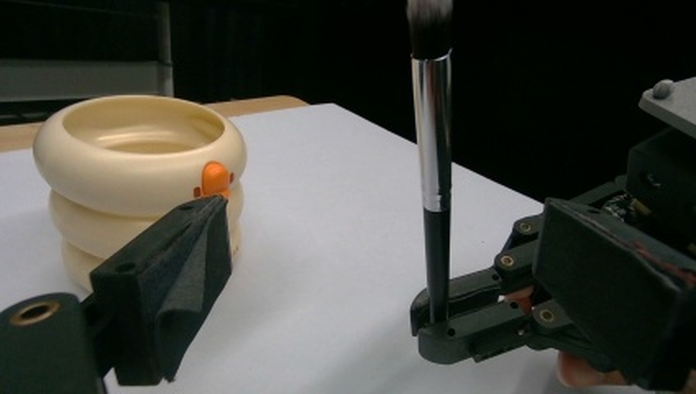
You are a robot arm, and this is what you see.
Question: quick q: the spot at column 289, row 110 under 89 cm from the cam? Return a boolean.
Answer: true

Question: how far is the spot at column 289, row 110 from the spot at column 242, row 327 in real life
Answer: 38.6 cm

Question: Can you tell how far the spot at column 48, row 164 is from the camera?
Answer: 16.4 cm

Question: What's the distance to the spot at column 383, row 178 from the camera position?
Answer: 41.9 cm

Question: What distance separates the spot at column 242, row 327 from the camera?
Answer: 21.4 cm

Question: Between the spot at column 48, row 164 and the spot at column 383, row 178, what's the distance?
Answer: 31.3 cm

